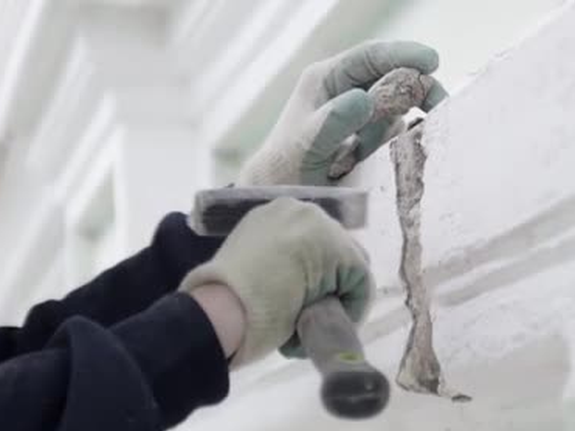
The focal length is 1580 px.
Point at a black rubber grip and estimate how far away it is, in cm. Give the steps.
Location: (341, 362)
Edge pixels: (313, 304), (368, 417)
Apparent size = √((368 − 313)² + (417 − 304)²) = 126 px
Physical size ≈ 8.9 cm
Distance = focal length × physical size / apparent size = 1580 × 8.9 / 126 = 111.6 cm
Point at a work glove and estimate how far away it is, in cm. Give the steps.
Location: (338, 113)
Edge pixels: (239, 185), (426, 47)
Apparent size = √((426 − 239)² + (185 − 47)²) = 232 px
Physical size ≈ 21.0 cm
Distance = focal length × physical size / apparent size = 1580 × 21.0 / 232 = 143.0 cm
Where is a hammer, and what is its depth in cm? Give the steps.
Location: (320, 317)
Edge pixels: (258, 186), (372, 416)
Apparent size = √((372 − 258)² + (416 − 186)²) = 257 px
Physical size ≈ 19.3 cm
Distance = focal length × physical size / apparent size = 1580 × 19.3 / 257 = 118.7 cm
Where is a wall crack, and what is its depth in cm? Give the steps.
Location: (413, 268)
Edge pixels: (406, 132), (425, 393)
Apparent size = √((425 − 406)² + (393 − 132)²) = 262 px
Physical size ≈ 22.4 cm
Distance = focal length × physical size / apparent size = 1580 × 22.4 / 262 = 135.1 cm
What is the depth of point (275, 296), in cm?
123.0
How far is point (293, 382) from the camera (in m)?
1.577
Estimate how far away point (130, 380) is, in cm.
117.1
